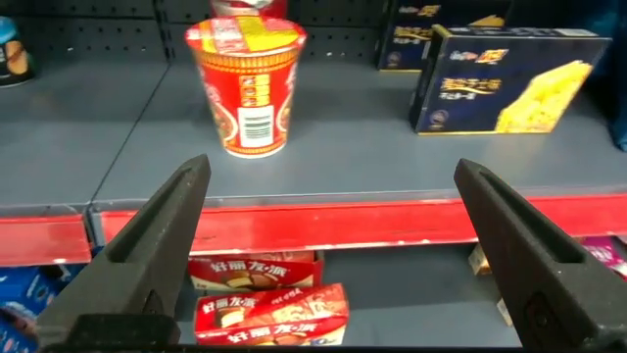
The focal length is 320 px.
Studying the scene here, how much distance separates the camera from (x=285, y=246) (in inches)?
10.78

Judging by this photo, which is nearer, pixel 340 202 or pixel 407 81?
pixel 340 202

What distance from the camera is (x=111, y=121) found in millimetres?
343

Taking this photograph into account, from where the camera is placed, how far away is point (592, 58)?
1.010 feet

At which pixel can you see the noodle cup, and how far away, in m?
(247, 83), 0.251 m

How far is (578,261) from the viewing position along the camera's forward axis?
0.254 feet

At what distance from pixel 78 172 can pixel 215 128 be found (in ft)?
0.42

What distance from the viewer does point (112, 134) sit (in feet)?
1.06

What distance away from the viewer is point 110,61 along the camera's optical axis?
0.45m

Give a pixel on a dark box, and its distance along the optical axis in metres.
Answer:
(505,79), 0.317 metres

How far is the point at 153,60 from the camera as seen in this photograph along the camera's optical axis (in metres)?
0.46

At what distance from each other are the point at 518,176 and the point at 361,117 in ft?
0.56

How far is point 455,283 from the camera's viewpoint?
0.67 metres

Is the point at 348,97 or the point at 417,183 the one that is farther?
the point at 348,97

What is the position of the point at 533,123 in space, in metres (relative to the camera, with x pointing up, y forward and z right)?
(0.059, 0.353, 0.246)

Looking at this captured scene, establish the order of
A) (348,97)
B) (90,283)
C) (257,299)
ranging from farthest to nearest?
(257,299), (348,97), (90,283)

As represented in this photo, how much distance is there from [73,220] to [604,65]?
2.034 ft

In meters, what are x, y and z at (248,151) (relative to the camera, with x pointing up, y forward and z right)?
(0.023, 0.301, -0.060)

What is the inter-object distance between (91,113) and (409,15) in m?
0.42
